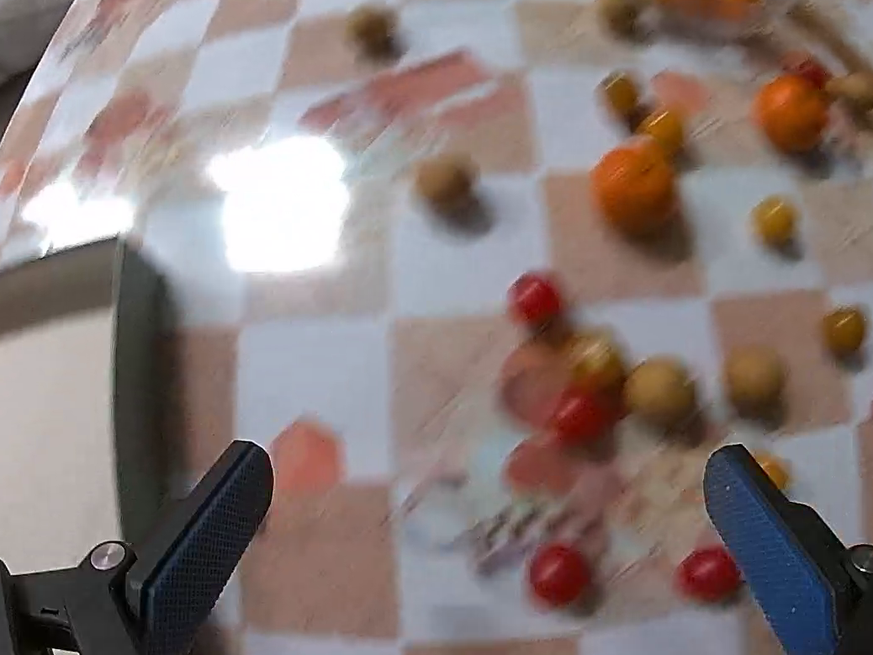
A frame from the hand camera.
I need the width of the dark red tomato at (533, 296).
19mm.
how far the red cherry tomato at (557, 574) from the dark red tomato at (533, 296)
98mm.
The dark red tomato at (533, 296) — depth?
186mm.
